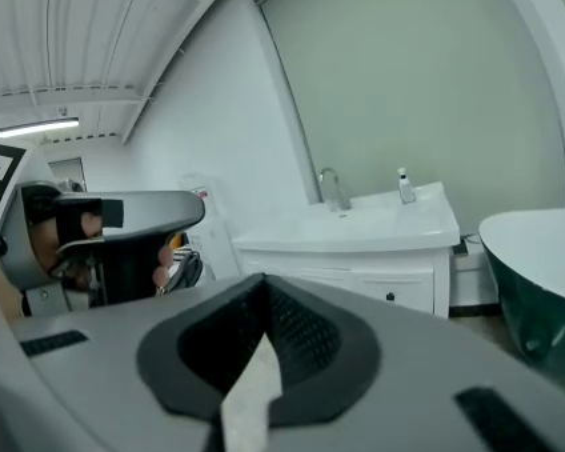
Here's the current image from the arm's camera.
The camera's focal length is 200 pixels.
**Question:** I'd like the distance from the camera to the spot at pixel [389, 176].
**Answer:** About 107.4 centimeters.

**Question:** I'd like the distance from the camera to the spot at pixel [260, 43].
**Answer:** About 101.9 centimeters.

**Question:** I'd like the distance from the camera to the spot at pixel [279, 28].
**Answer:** About 102.5 centimeters.

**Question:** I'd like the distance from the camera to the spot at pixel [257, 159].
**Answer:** About 142.3 centimeters.

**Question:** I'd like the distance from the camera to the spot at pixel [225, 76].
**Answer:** About 128.9 centimeters.

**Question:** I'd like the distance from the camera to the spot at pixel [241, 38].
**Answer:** About 105.9 centimeters.

